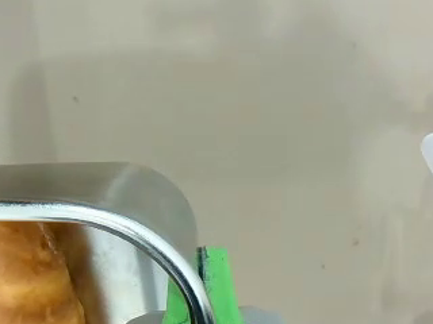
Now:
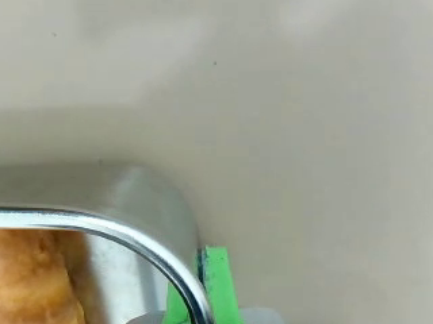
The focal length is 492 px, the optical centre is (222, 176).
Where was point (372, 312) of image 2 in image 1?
[305, 142]
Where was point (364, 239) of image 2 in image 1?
[293, 95]
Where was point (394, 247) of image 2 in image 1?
[311, 100]
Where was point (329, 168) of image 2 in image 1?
[269, 55]
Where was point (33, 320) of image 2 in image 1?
moved
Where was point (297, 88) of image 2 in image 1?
[249, 15]
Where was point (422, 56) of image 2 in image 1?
out of view
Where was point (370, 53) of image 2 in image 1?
out of view
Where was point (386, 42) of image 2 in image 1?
out of view
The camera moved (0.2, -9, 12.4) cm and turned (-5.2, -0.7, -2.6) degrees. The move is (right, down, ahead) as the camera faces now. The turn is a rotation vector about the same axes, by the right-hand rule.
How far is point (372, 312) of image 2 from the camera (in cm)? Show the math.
In image 1: (305, 142)
Lens distortion: too large to triangulate
Depth ≈ 16.0 cm
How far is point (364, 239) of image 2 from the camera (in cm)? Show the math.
In image 1: (293, 95)
Lens distortion: too large to triangulate
Depth ≈ 15.2 cm
